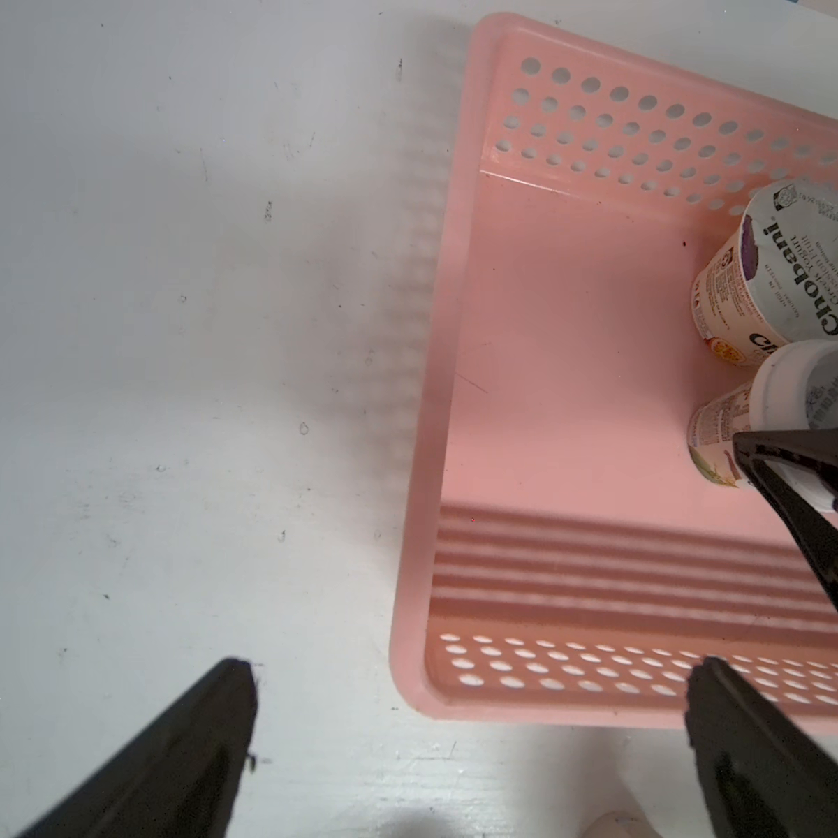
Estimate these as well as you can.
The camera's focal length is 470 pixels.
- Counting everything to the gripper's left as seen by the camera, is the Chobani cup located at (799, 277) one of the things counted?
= no
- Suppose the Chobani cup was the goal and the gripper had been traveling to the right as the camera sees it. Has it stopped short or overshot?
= stopped short
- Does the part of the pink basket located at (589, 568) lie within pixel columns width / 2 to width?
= yes
